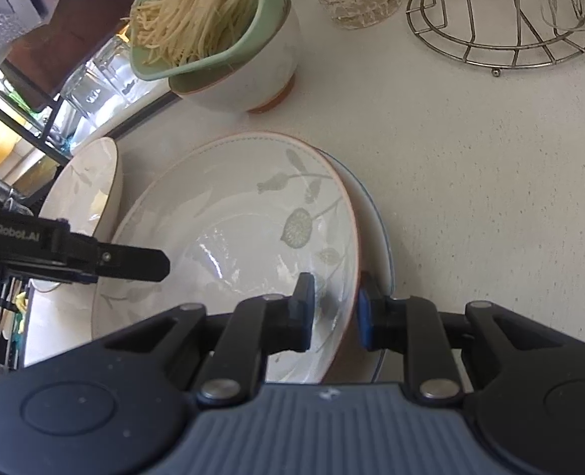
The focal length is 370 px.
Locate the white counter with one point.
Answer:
[502, 183]

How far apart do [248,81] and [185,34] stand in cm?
6.1

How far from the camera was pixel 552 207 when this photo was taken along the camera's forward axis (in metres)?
0.16

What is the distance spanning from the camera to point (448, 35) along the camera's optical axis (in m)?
0.22

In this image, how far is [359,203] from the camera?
15.4 cm

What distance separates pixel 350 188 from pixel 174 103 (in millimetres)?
309

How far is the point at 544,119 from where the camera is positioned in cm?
17.3

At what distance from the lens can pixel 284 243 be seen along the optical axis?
192mm

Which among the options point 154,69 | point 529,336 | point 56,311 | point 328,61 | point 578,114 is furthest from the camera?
point 56,311

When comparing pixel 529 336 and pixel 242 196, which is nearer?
pixel 529 336

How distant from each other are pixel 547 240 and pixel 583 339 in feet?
0.18

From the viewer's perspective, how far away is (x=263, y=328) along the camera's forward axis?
0.282 feet

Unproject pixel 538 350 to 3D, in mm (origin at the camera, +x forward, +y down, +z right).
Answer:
(60, 24, 48)

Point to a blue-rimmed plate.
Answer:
[379,223]

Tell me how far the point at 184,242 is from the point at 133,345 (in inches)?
5.89

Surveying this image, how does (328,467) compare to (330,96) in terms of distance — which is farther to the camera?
(330,96)

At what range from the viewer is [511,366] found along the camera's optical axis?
0.06 metres

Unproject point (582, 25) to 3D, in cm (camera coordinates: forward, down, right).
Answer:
(16.9, -14.4, 20.2)

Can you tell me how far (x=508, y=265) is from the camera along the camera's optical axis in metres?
0.16

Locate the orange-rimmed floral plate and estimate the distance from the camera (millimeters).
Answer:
[235,233], 211 millimeters
